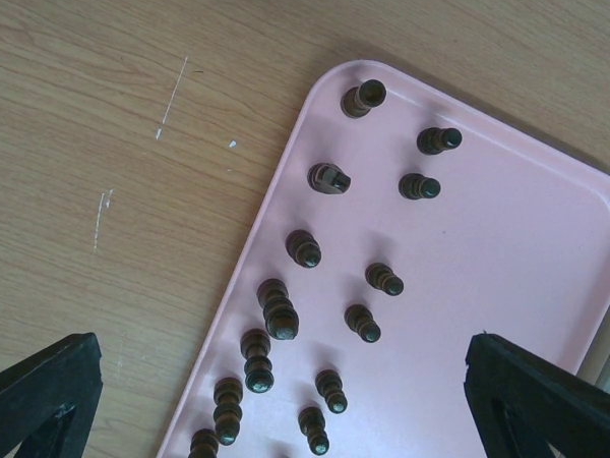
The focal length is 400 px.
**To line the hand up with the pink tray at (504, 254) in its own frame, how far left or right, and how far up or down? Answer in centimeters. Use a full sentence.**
The alignment correction needed for the pink tray at (504, 254) in the end effector's frame is 13.7 cm to the right and 5.3 cm down.

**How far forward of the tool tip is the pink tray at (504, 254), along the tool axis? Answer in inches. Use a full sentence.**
Counting only the direction the gripper points, the pink tray at (504, 254) is ahead of the jaw tips by 5.5 in.

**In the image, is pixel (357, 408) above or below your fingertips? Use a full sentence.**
In the image, pixel (357, 408) is below the fingertips.

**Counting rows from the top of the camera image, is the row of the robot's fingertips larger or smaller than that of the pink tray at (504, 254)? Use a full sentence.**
The row number is larger for the robot's fingertips.

